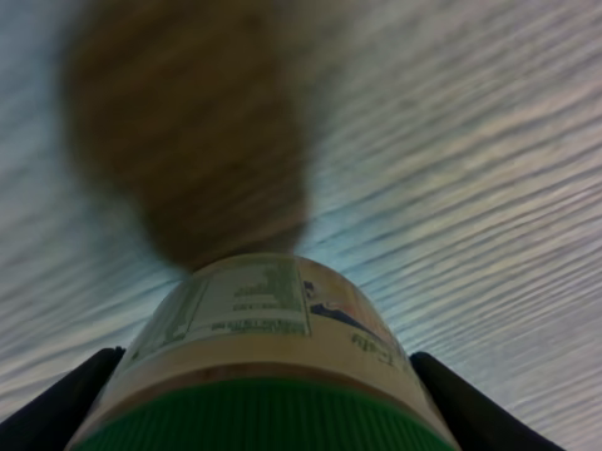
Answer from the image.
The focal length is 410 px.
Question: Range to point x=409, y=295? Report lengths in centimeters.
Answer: approximately 16.1 cm

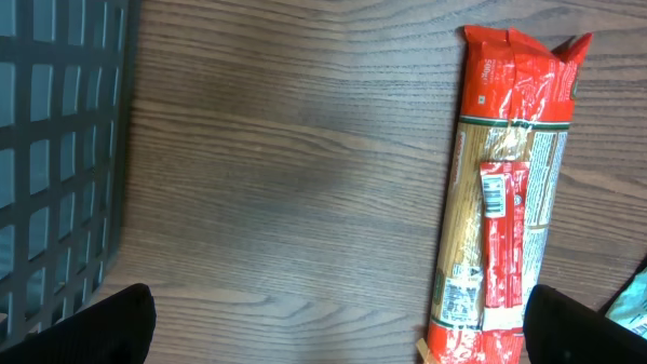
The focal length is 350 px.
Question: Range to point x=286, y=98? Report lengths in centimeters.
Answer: approximately 28.0 cm

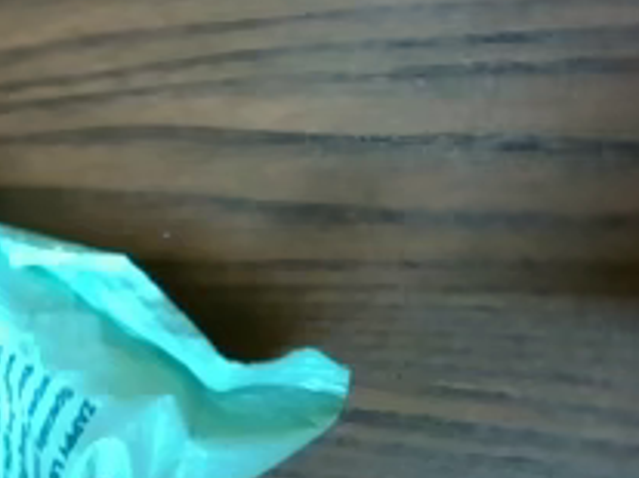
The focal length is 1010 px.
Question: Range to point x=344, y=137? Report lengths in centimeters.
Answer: approximately 14.1 cm

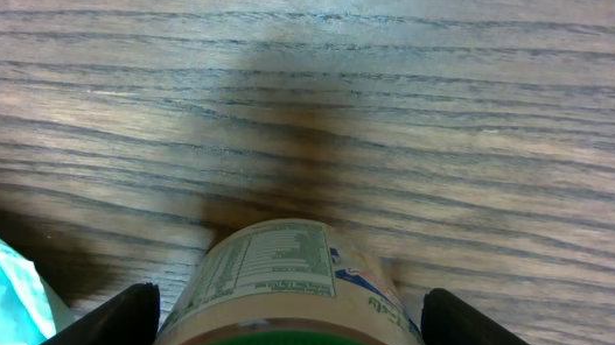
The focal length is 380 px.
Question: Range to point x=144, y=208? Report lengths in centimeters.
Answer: approximately 11.9 cm

